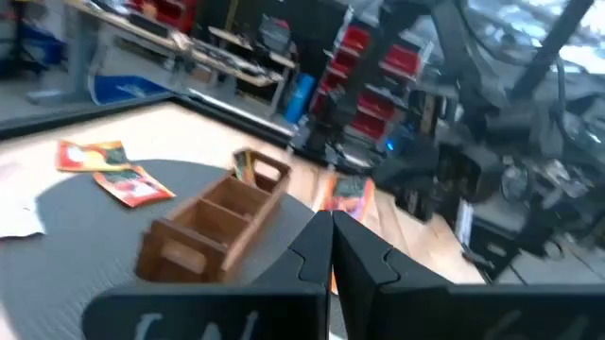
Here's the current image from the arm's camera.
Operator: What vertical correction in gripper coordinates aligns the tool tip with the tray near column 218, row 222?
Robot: For the arm to point straight at the tray near column 218, row 222, its up/down shift in the tool frame is 0.112 m down.
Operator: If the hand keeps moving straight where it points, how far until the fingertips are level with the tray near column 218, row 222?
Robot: Along where the gripper points, the separation between its tips and the tray near column 218, row 222 is 0.202 m.
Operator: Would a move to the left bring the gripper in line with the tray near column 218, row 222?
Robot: Yes.
